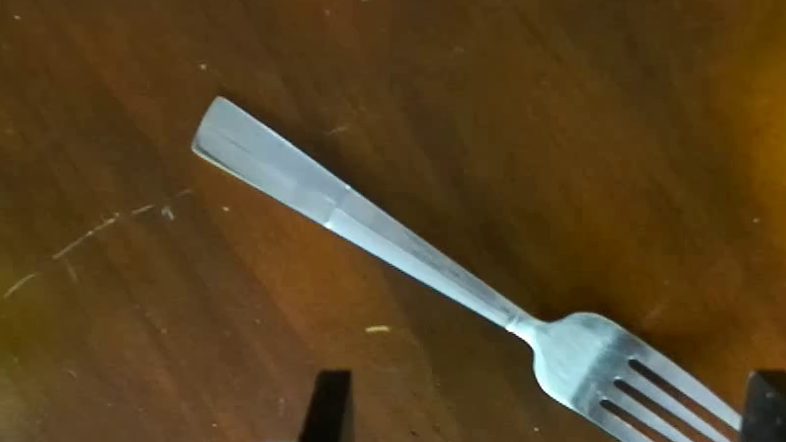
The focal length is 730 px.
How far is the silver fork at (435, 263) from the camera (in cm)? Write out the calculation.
True span ≈ 16.0 cm
Opposite edges: (205, 115), (653, 405)
Apparent span = √((653 - 205)² + (405 - 115)²) = 534 px
Depth = focal length · true span / apparent span = 730 · 16.0 / 534 = 21.9 cm
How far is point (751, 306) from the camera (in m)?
0.203
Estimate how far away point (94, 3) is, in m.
0.227
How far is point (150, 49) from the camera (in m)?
0.226
